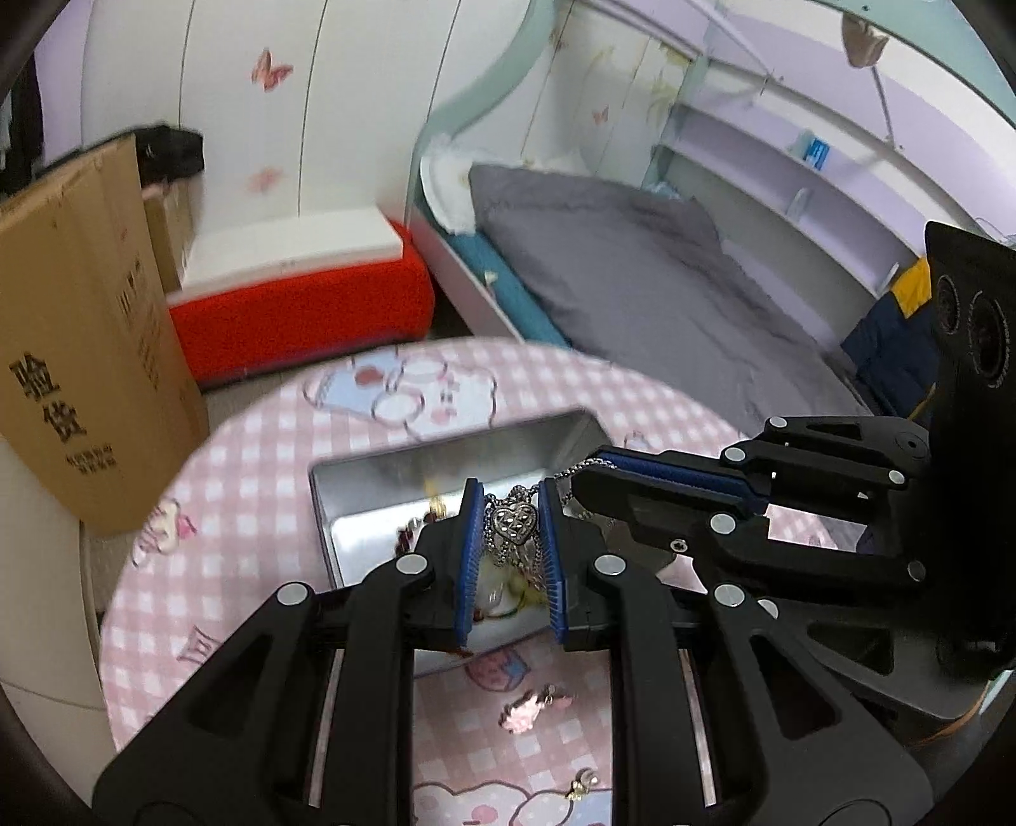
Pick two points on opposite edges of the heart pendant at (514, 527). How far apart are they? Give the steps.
Physical size ≈ 1.3 cm
Edges: (514, 502), (514, 543)
Apparent size = 543 - 502 = 41 px
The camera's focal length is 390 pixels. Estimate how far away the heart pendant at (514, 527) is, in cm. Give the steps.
Distance from the camera = focal length × physical size / apparent size = 390 × 1.3 / 41 = 12.4 cm
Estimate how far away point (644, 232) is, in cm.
115.3
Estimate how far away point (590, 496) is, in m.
0.115
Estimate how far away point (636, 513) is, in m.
0.100
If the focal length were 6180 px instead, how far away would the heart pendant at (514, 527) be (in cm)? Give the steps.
Distance from the camera = focal length × physical size / apparent size = 6180 × 1.3 / 41 = 196.0 cm
